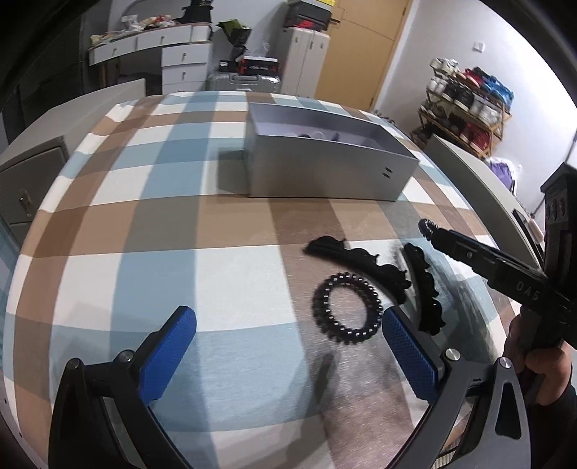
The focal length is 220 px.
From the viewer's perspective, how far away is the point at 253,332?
128 millimetres

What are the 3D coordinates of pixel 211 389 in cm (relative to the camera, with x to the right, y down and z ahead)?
(-4.4, 8.1, 10.1)

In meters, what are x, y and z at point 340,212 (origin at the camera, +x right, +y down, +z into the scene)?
(0.051, -0.034, 0.215)

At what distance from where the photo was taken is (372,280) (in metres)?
0.170

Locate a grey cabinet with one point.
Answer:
[32, 180]

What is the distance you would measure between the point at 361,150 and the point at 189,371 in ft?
0.711

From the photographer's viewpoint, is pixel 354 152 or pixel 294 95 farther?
pixel 294 95

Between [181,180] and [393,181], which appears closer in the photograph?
[181,180]

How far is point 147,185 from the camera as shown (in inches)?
7.39

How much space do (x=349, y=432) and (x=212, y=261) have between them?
14.9cm

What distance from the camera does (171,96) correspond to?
0.367m

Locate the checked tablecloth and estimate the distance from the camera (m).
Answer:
[180, 224], 0.167 m

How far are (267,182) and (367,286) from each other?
122mm

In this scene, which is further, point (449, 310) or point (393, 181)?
point (393, 181)

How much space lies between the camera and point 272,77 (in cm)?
111.1

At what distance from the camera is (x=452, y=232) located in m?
0.144

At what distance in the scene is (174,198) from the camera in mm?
184

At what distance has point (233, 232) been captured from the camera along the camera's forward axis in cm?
17.3

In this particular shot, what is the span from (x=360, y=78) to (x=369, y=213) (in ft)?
7.809
